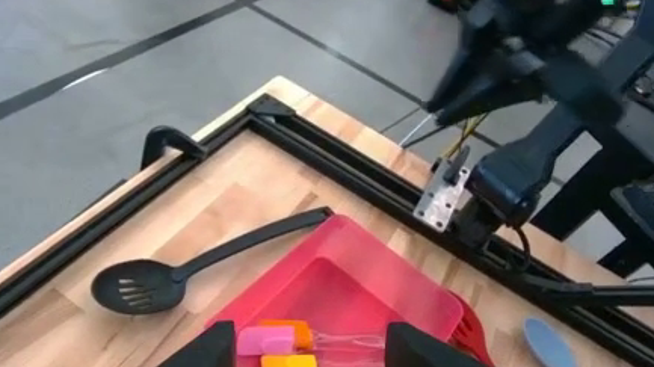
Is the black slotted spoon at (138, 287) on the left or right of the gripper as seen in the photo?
Left
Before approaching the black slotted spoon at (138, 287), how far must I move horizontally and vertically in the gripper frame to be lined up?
Left 146 millimetres / down 146 millimetres
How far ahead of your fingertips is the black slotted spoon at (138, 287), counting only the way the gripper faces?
366 millimetres
